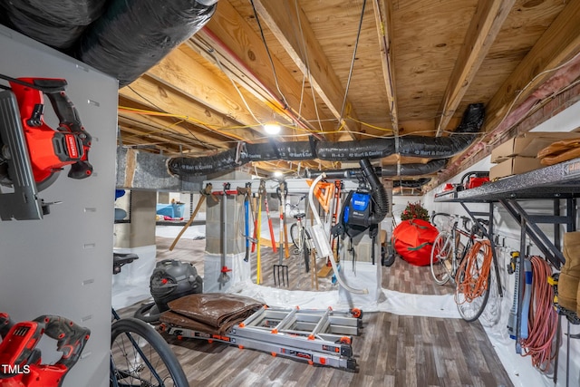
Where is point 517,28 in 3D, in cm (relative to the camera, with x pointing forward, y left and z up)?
(163, -126, 92)

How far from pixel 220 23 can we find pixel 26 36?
0.76 m

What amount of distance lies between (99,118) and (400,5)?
1446mm

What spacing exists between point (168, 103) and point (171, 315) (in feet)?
6.99

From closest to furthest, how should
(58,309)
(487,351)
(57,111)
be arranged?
(57,111), (58,309), (487,351)

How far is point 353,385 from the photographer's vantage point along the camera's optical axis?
230cm

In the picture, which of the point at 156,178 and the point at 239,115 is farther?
the point at 156,178

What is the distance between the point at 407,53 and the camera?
1.90 metres

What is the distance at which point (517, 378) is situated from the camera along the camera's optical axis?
2.24 metres

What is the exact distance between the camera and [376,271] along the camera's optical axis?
3.94m

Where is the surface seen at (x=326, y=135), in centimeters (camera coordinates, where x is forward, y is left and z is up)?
(353, -44, 70)

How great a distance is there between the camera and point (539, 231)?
161 centimetres

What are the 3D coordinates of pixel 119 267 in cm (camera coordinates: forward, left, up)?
(165, 96, -42)

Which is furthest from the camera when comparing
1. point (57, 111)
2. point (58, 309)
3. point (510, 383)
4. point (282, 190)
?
point (282, 190)

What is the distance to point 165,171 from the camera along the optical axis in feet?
13.7

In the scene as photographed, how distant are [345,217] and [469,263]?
1.43 meters

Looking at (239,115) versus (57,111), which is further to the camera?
(239,115)

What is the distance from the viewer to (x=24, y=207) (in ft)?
2.27

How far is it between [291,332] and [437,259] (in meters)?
4.20

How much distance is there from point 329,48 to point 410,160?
13.2 ft

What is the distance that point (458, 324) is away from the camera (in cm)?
335

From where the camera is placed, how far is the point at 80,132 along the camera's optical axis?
76cm

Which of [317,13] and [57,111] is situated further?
[317,13]
